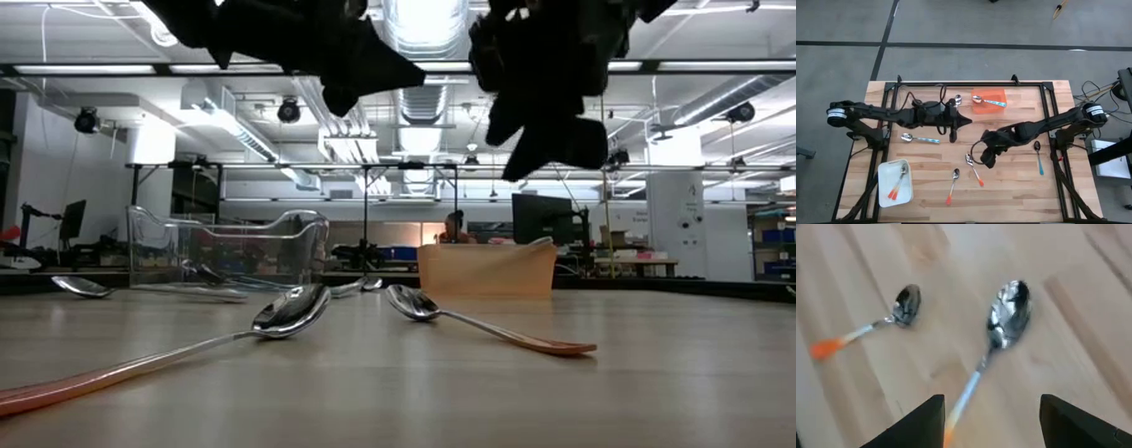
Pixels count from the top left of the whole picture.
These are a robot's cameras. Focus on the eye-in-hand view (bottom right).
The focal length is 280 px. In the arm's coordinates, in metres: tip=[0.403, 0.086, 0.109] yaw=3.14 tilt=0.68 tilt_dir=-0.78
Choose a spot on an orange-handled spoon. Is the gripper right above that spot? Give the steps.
Orange-handled spoon: at (995, 337)
Going straight down, the gripper lands at: (1060, 398)
Error right in the image ≈ -0.045 m
Error up in the image ≈ 0.046 m
Image right, in the arm's axes = (cos(yaw), sin(yaw)) = (cos(3.14), sin(3.14)) = (-1.000, 0.002)
Image up, in the arm's axes = (-sin(yaw), cos(yaw)) = (-0.002, -1.000)
Move = error right · image right + error up · image up = -0.045 · (-1.000, 0.002) + 0.046 · (-0.002, -1.000) = (0.045, -0.046) m
Target = tip + move = (0.403, 0.086) + (0.045, -0.046) = (0.448, 0.040) m
Distance to move = √(0.045² + (-0.046)²) = 0.064 m
Lined up (within 0.02 m)? 0.064 ≥ 0.02, so no
